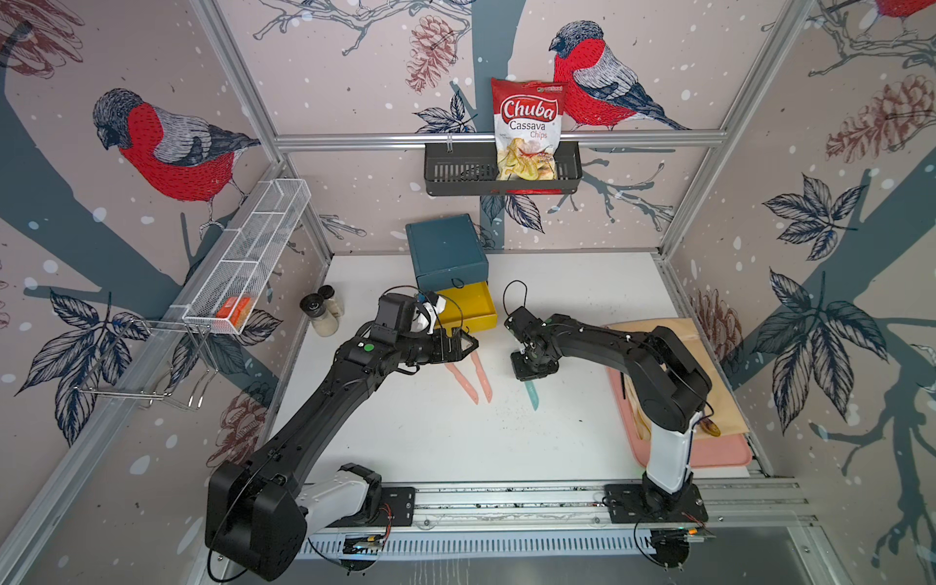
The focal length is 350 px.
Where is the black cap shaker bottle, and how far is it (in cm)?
(324, 324), 98.5 cm
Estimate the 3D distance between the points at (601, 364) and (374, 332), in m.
0.394
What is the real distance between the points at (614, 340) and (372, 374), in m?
0.385
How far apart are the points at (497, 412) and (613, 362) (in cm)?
40.6
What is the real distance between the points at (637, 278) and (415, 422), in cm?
81.5
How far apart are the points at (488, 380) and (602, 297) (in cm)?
45.5
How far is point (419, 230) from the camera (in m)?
0.985
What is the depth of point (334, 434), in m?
0.489
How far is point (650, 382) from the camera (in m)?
0.497
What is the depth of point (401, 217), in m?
1.182
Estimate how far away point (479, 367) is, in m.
0.951
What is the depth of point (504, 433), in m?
0.851
